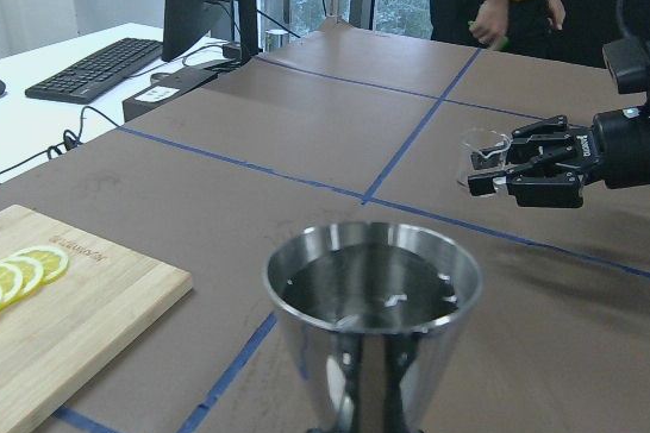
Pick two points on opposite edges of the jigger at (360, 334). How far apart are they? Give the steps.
Physical span ≈ 5.5 cm
Edges: (283, 334), (458, 334)
Span in the image = 458 − 283 = 175 px
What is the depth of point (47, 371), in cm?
40.6
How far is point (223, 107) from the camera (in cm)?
91.3
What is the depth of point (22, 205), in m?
0.627
